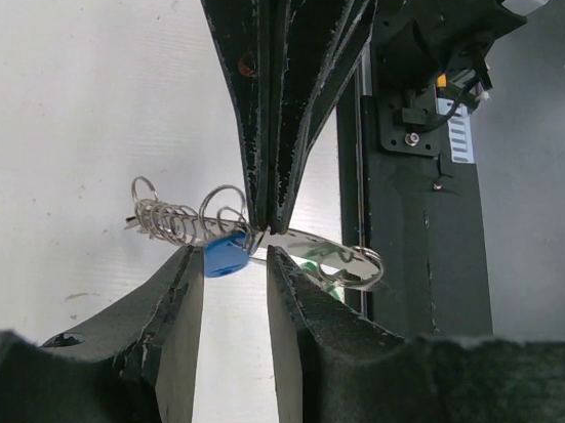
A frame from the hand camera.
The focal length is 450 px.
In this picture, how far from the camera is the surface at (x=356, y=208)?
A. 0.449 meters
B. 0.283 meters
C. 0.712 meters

A

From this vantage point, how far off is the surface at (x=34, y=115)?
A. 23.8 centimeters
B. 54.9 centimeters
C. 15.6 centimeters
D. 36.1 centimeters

D

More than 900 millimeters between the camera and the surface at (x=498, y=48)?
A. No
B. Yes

A

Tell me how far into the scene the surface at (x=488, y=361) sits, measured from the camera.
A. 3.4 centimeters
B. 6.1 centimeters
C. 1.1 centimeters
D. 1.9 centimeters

A

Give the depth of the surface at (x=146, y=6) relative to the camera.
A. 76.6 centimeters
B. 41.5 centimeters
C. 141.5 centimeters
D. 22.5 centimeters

B

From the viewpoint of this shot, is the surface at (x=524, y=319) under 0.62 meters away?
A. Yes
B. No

A

